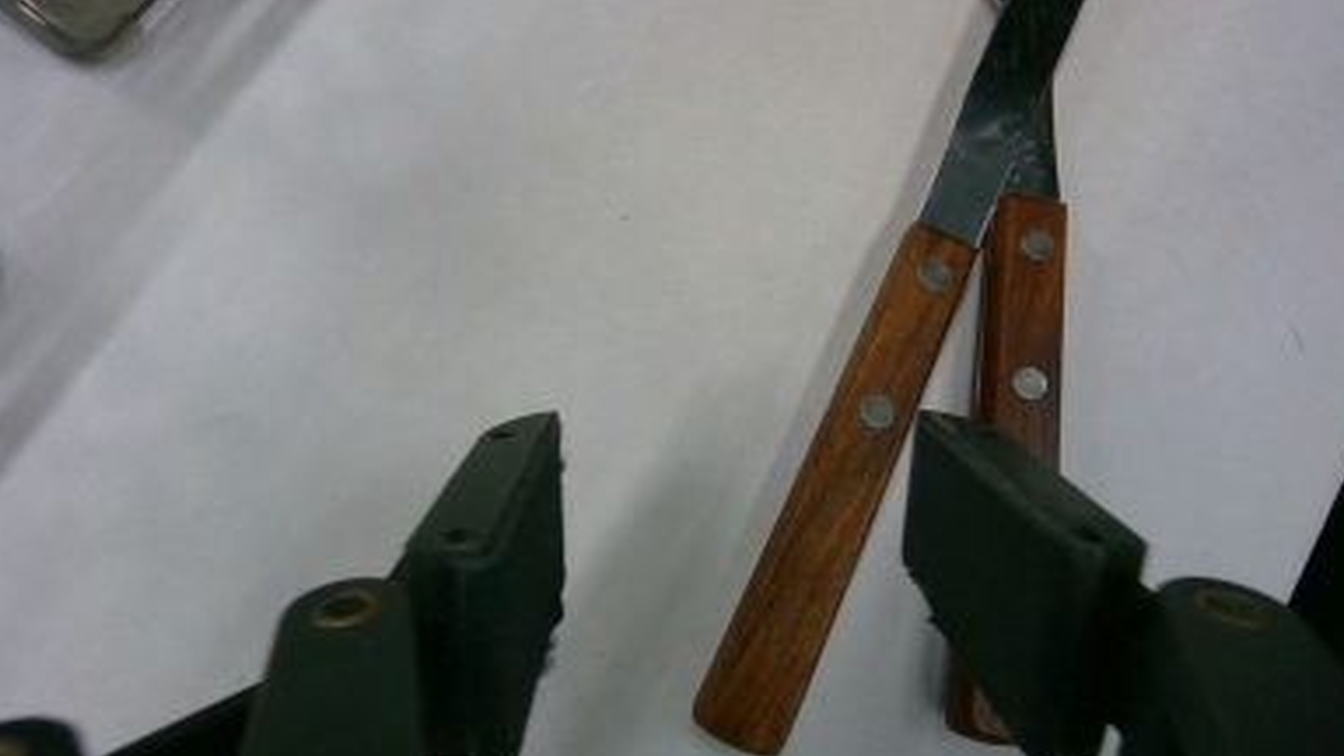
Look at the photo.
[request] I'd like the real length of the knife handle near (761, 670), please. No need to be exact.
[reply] around 10 cm
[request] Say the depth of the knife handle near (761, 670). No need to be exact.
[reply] around 13 cm
